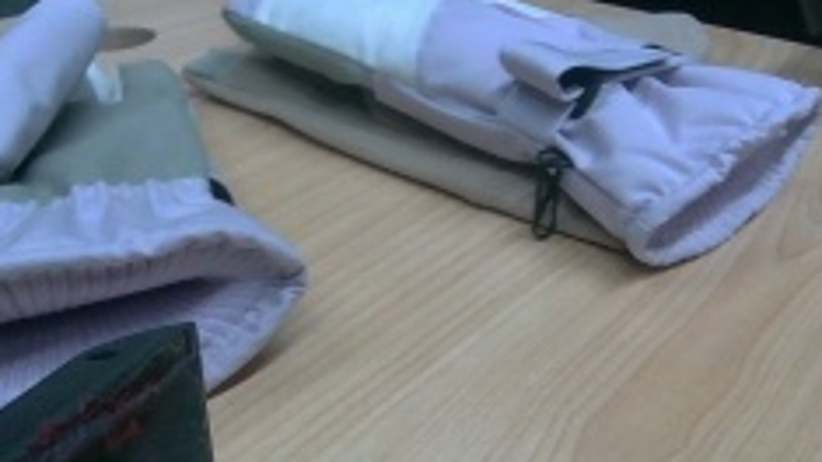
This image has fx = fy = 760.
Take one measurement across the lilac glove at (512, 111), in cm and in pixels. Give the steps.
True span ≈ 22.9 cm
Edges: (241, 32), (778, 190)
Span in the image = √((778 - 241)² + (190 - 32)²) = 560 px
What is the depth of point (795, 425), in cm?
18.7
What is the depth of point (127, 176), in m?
0.231
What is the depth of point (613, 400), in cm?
19.3
